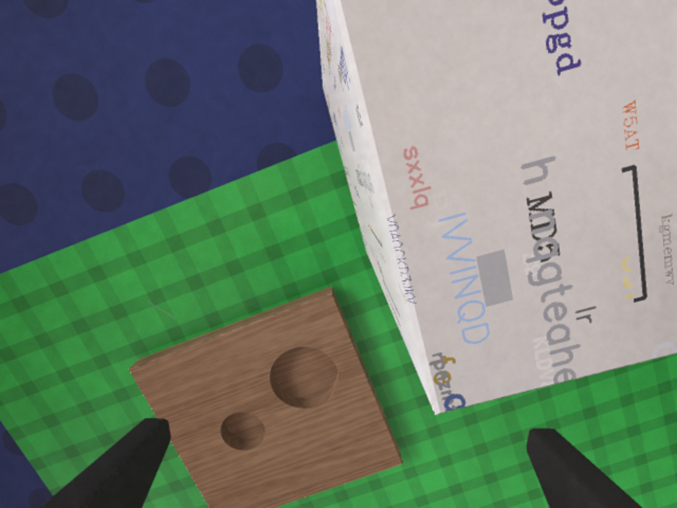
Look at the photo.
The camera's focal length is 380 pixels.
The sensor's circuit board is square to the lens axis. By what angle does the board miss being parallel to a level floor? 14°
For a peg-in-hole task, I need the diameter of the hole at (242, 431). 0.022 meters
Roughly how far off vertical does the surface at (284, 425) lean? 90°
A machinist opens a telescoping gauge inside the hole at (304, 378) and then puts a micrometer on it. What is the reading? 0.033 meters
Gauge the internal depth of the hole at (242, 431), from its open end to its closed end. 0.008 meters
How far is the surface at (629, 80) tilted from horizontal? 0°
